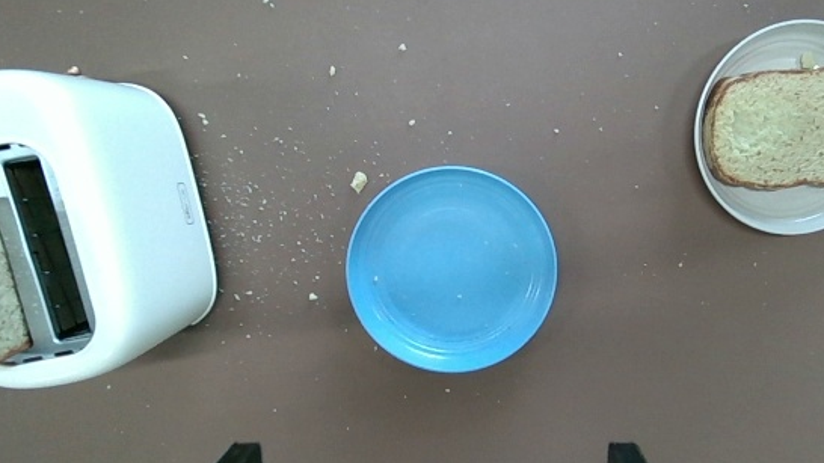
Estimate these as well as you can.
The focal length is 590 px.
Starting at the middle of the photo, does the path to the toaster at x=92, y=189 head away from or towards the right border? Away from
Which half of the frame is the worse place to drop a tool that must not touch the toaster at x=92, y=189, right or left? Left
